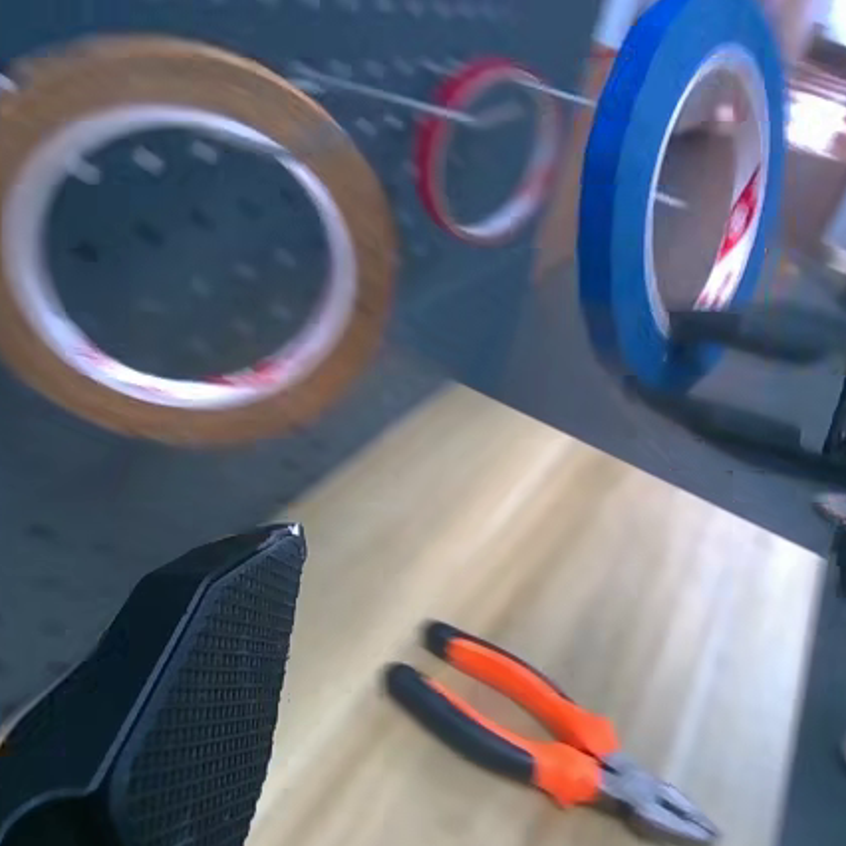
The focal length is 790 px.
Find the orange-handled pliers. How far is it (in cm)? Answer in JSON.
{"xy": [578, 769], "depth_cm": 32.6}
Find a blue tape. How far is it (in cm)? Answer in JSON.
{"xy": [622, 312], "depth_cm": 22.8}
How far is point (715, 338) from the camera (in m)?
0.26
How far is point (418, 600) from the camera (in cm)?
40.8
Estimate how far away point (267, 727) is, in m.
0.09
